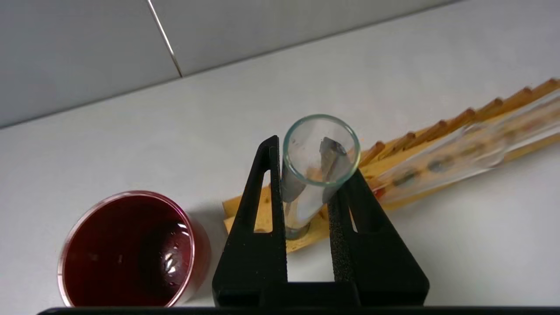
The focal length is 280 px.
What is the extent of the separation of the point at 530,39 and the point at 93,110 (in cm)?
55.3

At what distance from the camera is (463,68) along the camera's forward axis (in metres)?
0.348

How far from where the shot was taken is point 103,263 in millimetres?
207

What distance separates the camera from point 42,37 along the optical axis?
9.09 inches

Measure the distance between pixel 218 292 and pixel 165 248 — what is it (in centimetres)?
21.4

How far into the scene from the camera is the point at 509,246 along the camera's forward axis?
10.74 inches

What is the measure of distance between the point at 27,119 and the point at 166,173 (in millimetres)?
172

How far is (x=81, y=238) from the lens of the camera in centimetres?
18.3

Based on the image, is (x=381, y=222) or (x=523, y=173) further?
(x=523, y=173)

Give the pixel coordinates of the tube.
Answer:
(321, 148)

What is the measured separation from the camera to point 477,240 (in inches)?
10.79

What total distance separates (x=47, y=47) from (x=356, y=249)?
11.74 inches

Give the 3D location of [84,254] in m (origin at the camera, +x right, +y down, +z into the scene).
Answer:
(-0.129, 0.066, 0.187)

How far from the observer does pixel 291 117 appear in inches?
12.47

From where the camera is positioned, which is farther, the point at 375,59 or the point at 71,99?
the point at 375,59

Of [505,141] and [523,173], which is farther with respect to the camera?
[523,173]

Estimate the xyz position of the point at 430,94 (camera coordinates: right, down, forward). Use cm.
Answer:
(18.2, -7.2, 33.3)

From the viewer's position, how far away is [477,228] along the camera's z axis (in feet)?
0.913
